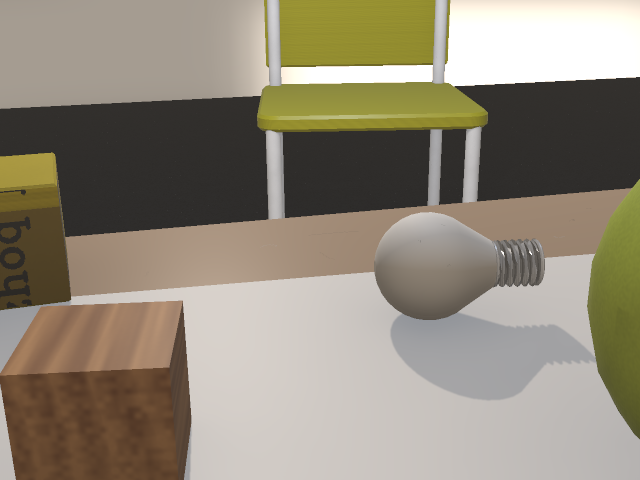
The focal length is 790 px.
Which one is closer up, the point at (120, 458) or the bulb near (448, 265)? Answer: the point at (120, 458)
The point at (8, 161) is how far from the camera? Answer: 10.1 inches
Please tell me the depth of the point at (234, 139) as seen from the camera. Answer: 135.7 inches
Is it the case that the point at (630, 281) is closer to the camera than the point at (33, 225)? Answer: yes
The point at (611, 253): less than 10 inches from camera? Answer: yes
